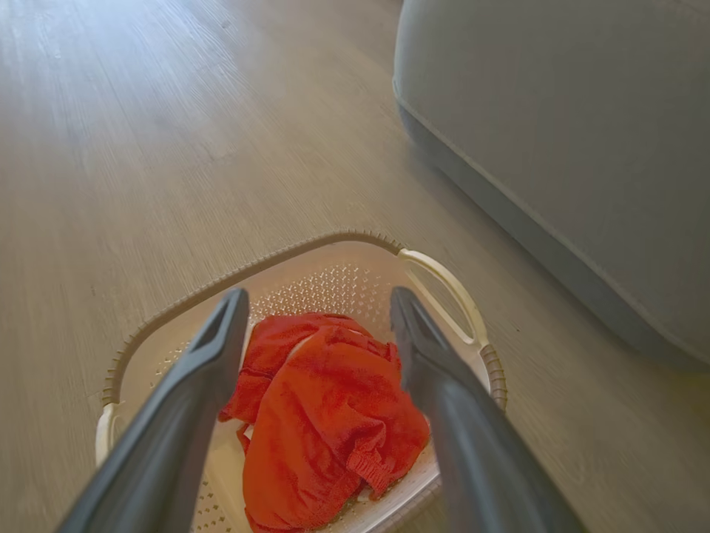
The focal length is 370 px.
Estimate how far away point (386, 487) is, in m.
0.313
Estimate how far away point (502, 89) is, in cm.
38.7
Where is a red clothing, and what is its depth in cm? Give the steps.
Position in the image: (341, 426)
Edge pixels: (293, 317), (346, 500)
Apparent size = √((346 - 293)² + (500 - 317)²) = 191 px
True size ≈ 17.8 cm
Depth = focal length × true size / apparent size = 370 × 17.8 / 191 = 34.5 cm
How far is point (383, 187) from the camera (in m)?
0.611
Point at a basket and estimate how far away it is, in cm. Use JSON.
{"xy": [334, 275], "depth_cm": 40.0}
